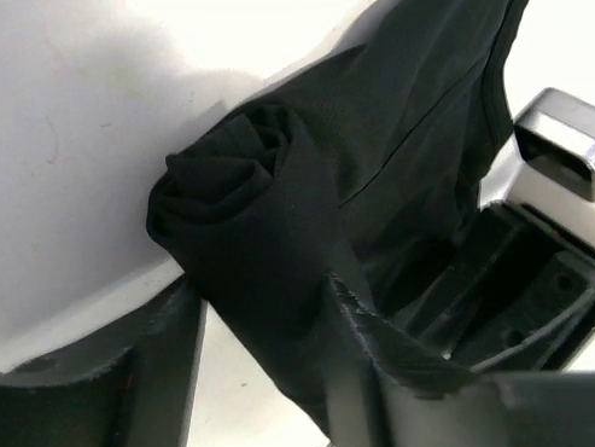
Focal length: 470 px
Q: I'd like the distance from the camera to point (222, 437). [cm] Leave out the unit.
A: 24.0
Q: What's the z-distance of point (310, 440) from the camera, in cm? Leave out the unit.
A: 33.1
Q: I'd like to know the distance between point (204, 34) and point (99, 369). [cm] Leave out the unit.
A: 9.6
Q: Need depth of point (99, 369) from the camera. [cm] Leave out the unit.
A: 7.0
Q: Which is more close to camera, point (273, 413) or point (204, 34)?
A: point (204, 34)
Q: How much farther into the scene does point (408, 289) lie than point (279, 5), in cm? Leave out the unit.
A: 12.5
